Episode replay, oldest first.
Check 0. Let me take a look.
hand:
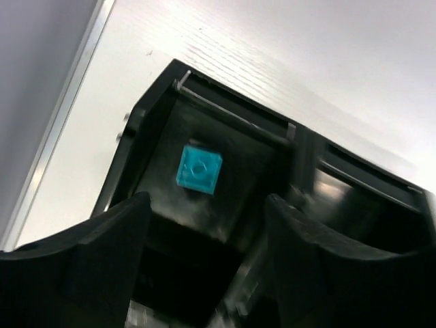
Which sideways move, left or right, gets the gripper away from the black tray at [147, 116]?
right
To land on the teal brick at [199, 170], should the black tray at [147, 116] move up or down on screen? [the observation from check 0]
down
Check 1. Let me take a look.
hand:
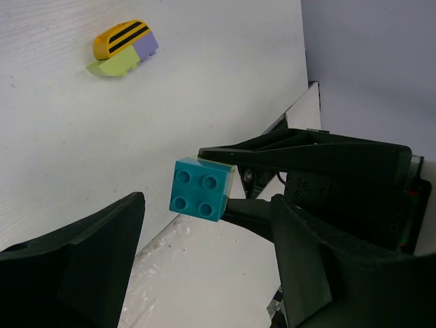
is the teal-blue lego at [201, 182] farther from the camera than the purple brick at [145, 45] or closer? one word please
closer
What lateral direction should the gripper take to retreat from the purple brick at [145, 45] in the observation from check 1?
right
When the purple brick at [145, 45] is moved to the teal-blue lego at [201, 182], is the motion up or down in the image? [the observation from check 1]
down
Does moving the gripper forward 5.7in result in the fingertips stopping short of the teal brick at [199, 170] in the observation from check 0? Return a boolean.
false
